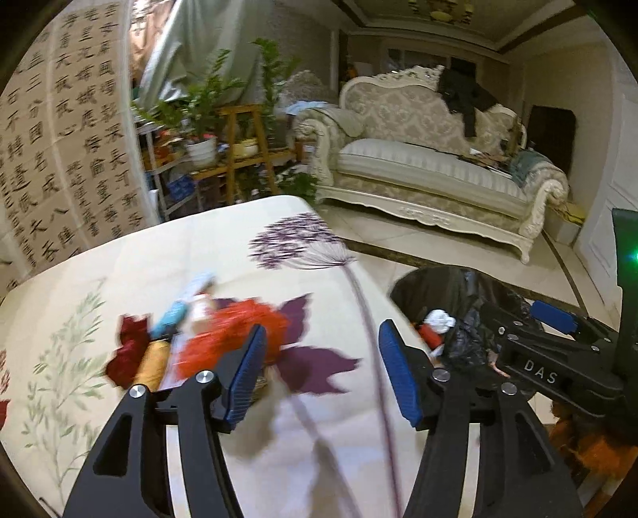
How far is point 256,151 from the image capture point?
1.105 m

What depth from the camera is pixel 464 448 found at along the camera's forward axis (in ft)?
0.138

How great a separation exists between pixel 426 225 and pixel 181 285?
63.76 inches

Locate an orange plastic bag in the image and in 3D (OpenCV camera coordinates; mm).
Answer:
[235, 339], at (-53, 44, 140)

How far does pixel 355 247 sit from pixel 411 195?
490mm

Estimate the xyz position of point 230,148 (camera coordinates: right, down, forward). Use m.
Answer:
(-0.426, -0.559, 0.986)

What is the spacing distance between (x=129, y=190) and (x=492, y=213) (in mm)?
1913

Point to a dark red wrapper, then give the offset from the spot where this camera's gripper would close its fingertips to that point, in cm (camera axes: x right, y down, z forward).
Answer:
(128, 351), offset (-15.8, 3.3, 1.4)

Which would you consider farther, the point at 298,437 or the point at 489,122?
the point at 489,122

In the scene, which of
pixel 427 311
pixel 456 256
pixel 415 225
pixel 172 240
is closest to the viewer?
pixel 172 240

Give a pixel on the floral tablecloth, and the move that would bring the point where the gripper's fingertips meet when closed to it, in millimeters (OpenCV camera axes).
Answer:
[168,255], offset (-201, -51, 144)

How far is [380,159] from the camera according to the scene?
1.326 meters

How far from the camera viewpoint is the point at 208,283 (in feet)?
0.750

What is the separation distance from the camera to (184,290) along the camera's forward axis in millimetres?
229

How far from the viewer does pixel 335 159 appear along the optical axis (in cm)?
145.3

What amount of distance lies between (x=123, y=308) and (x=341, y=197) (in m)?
1.516

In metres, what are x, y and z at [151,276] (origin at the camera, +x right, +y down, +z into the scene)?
(-0.206, 0.011, 0.243)

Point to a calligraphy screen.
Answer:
[60,159]

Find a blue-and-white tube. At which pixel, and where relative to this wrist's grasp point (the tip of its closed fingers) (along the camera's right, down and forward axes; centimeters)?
(188, 299), offset (-12.7, -0.5, 7.6)

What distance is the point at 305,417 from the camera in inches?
5.53

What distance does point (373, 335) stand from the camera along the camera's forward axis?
0.630 ft

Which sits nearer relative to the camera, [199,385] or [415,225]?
[199,385]
